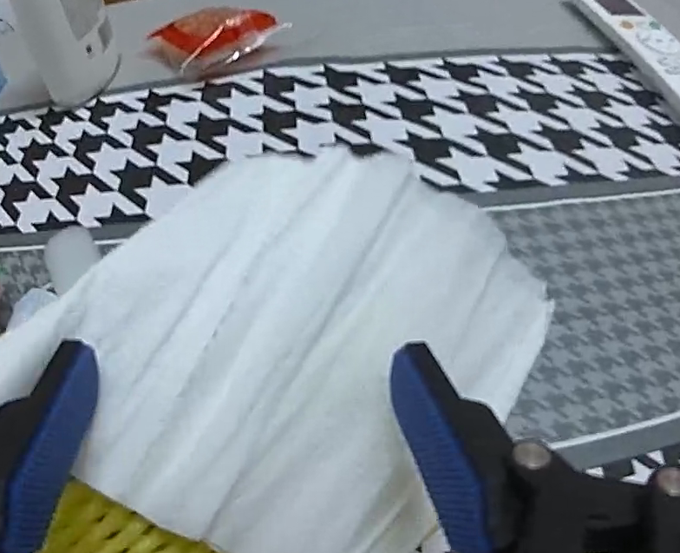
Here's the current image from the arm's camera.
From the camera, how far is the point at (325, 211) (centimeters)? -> The depth is 13 cm.
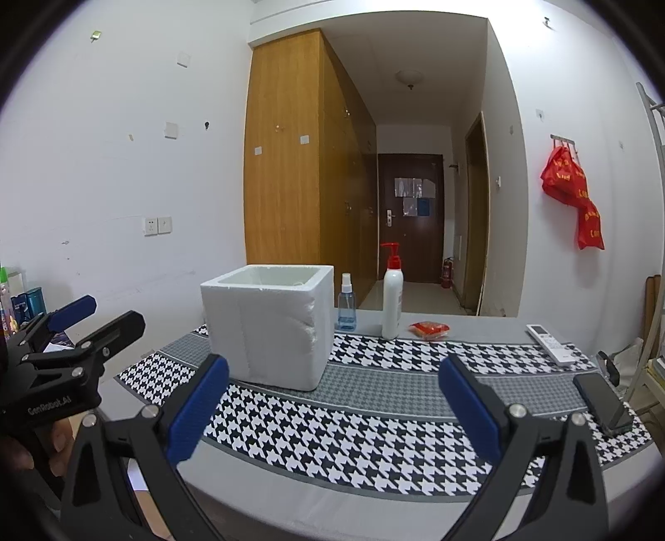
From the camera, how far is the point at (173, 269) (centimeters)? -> The depth is 118 cm.
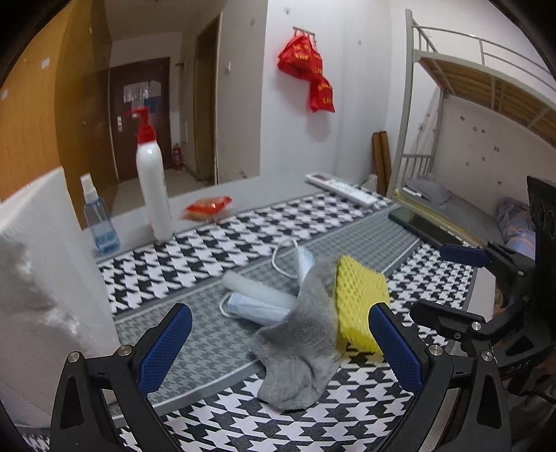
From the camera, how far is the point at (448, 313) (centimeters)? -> The depth is 9 cm.
